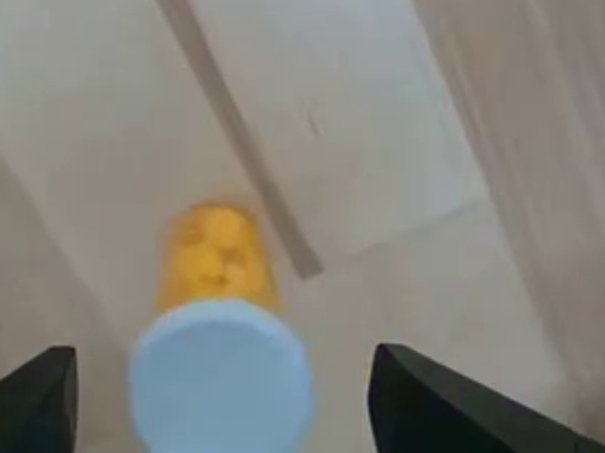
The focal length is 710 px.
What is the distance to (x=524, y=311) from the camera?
0.168 metres

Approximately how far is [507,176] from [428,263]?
2.4 cm

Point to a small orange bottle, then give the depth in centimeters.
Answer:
(215,351), 9.5 centimeters

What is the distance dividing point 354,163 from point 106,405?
0.080 m

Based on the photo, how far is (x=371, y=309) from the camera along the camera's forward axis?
163 mm

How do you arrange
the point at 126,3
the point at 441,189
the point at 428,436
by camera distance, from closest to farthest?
the point at 428,436
the point at 126,3
the point at 441,189

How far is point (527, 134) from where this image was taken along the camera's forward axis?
15.4cm

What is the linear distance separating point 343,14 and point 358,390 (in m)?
0.084

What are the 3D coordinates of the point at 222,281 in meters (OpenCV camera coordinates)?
(-0.014, 0.010, 0.122)

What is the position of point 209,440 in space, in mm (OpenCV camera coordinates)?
(-13, 30, 98)

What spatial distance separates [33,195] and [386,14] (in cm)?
8.0

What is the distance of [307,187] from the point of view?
0.152 metres

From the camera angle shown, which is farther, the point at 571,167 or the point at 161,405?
the point at 571,167

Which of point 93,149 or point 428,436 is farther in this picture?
point 93,149

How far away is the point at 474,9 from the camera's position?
145 millimetres

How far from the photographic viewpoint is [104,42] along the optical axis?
0.136 m

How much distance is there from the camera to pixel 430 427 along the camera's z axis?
90 mm

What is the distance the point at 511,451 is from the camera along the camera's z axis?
7.5 cm
